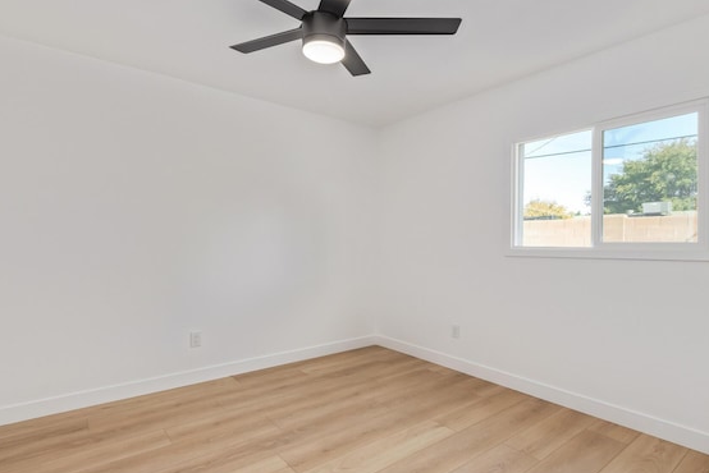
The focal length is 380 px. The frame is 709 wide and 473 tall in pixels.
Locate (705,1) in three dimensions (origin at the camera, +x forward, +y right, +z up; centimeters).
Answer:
(198, 189, 126)

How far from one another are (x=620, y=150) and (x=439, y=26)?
1.63 metres

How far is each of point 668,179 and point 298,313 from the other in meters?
3.07

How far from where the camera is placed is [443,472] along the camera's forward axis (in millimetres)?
1898

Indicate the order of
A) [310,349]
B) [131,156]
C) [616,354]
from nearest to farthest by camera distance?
[616,354] < [131,156] < [310,349]

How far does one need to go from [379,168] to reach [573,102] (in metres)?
2.12

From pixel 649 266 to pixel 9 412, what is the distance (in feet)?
13.4

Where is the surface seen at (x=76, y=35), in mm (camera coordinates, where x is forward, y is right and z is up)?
(2414, -1733, 1257)

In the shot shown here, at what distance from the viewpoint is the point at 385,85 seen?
10.2 ft

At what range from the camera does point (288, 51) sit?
2.58m

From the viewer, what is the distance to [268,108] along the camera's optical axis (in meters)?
3.51

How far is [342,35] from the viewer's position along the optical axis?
1827mm

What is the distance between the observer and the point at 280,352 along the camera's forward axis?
3566mm

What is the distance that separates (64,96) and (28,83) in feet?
0.60

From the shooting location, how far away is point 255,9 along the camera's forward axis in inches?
83.7

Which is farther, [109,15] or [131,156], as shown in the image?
[131,156]

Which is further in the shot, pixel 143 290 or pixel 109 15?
pixel 143 290

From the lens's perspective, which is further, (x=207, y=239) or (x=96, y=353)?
(x=207, y=239)

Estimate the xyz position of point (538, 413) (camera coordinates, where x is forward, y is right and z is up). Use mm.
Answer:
(2530, 1267, -1220)

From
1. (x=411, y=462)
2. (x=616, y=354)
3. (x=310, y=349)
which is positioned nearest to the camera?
(x=411, y=462)

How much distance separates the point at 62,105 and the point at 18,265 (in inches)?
42.8

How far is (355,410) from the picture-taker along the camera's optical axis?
8.54 ft

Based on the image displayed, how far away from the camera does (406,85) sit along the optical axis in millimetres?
3101
